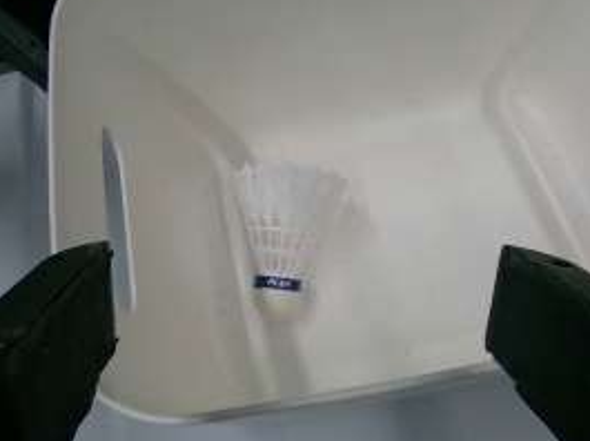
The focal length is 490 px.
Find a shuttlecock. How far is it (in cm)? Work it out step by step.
Position in the image: (288, 192)
Edges: (290, 163), (290, 290)
Span in pixels = 290 - 163 = 127 px
Actual span ≈ 6.6 cm
Distance from the camera = focal length * actual span / span in pixels = 490 * 6.6 / 127 = 25.5 cm
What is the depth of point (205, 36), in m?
0.238
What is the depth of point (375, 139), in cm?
30.7
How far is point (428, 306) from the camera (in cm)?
26.2
